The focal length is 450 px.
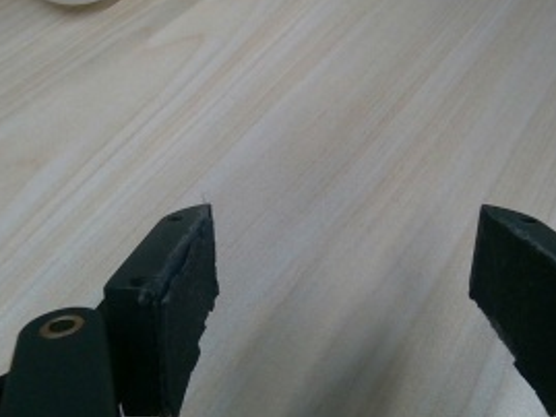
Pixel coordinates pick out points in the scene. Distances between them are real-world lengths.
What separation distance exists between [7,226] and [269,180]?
0.09 m

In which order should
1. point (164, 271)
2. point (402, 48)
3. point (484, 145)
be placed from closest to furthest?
point (164, 271) < point (484, 145) < point (402, 48)

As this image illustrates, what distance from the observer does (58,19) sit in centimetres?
19.8

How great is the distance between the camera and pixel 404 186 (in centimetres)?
15.2

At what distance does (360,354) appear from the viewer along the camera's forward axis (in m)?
0.13

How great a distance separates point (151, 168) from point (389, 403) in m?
0.11

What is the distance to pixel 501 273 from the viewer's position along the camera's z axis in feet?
0.29

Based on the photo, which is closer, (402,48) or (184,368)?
(184,368)

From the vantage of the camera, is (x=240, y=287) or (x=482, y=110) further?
(x=482, y=110)

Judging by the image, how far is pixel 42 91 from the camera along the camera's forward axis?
17.8 centimetres

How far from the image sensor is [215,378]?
0.410 feet

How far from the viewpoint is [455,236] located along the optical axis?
0.465 feet

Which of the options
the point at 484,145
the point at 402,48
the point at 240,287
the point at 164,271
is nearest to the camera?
the point at 164,271

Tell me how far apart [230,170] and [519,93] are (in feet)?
0.38

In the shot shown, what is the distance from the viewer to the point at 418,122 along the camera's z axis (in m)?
0.16

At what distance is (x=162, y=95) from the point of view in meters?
0.17

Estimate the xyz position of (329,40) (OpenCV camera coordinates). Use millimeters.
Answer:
(22, -70, 186)

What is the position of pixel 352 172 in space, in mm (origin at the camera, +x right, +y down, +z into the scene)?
(26, -13, 155)

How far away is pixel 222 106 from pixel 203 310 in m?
0.10

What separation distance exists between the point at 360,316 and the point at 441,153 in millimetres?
67

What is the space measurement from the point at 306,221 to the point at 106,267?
0.210 feet

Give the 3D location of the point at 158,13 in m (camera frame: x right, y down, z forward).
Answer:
(-0.052, -0.085, 0.198)

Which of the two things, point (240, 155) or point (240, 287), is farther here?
point (240, 155)
